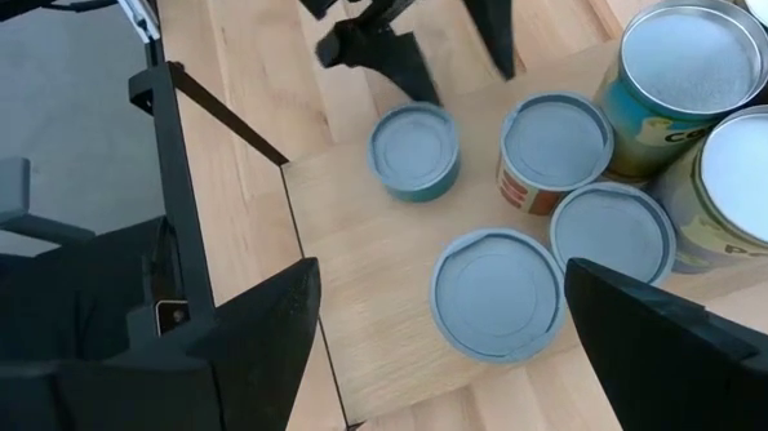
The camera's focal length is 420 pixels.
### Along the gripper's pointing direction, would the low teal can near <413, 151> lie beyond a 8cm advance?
Yes

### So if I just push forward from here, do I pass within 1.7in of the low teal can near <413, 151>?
Yes

